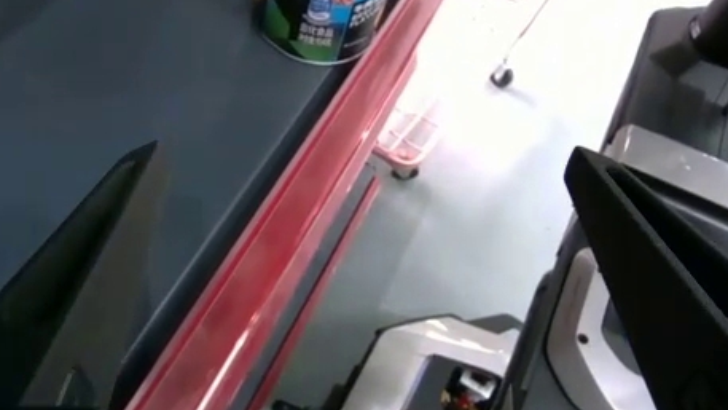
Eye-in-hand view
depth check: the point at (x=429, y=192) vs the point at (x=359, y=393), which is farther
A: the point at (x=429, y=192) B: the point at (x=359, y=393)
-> A: the point at (x=429, y=192)
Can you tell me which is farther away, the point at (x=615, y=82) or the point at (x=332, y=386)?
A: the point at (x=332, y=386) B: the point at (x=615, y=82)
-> B: the point at (x=615, y=82)
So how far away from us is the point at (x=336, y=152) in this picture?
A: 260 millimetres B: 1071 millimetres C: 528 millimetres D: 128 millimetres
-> A: 260 millimetres
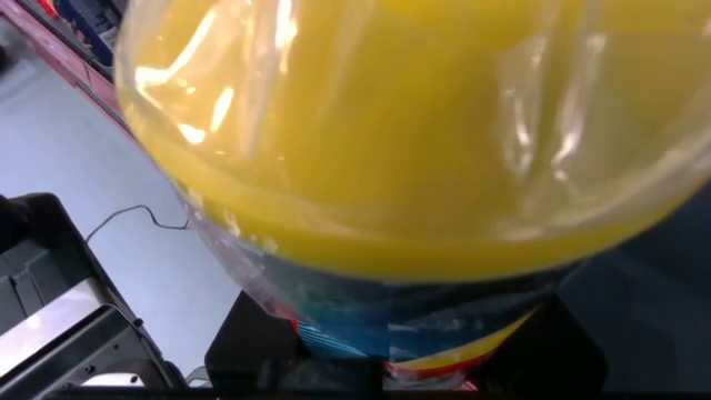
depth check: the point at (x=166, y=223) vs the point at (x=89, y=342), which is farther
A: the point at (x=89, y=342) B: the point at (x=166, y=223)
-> B: the point at (x=166, y=223)
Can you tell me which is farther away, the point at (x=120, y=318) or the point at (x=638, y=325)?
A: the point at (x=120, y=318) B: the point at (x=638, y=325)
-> A: the point at (x=120, y=318)
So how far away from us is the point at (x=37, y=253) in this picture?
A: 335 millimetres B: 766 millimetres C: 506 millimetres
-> C: 506 millimetres
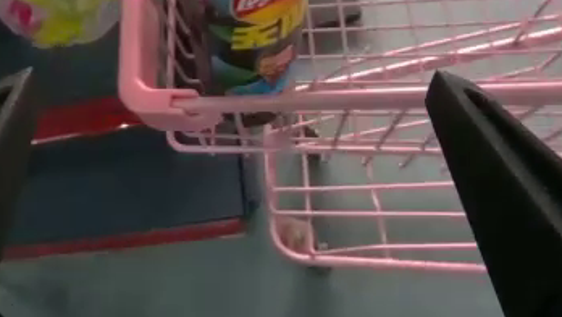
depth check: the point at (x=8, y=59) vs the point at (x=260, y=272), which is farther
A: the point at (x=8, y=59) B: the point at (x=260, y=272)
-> B: the point at (x=260, y=272)
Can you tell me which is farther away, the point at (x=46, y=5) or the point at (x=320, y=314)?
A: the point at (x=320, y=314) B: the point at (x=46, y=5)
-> A: the point at (x=320, y=314)
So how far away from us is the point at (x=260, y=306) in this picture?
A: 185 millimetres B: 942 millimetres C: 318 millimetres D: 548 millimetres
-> B: 942 millimetres
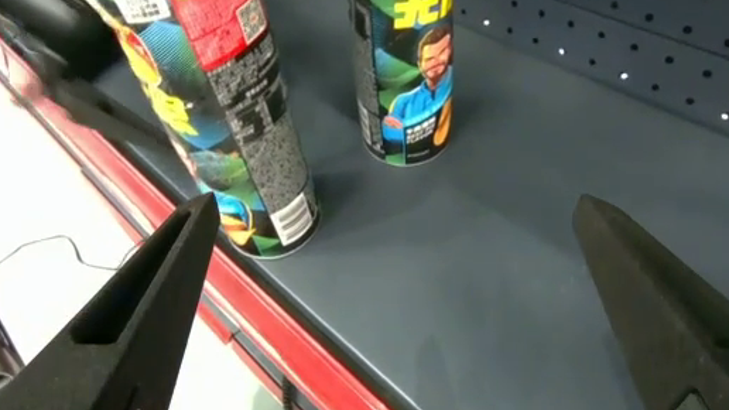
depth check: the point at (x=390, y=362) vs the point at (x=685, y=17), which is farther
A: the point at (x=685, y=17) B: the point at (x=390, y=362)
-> A: the point at (x=685, y=17)
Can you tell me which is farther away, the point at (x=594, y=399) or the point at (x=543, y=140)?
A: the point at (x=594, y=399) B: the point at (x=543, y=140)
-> B: the point at (x=543, y=140)
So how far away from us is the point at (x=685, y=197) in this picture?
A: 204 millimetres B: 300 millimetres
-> B: 300 millimetres
